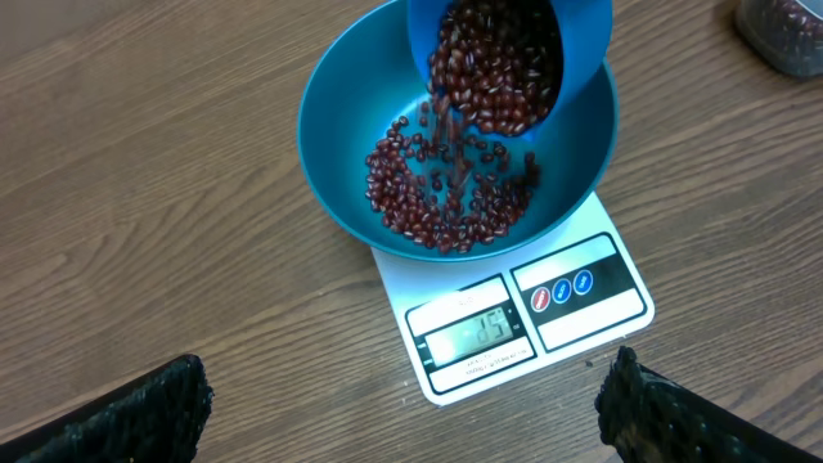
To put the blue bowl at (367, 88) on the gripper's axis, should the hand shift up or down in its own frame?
Up
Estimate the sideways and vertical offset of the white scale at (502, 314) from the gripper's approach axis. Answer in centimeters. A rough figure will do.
6 centimeters right, then 9 centimeters down
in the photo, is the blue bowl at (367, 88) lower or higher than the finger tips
Higher
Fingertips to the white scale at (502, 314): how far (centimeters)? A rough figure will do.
18 centimeters
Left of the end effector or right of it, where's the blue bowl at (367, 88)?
Left
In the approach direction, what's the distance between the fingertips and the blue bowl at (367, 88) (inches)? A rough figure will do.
9 inches
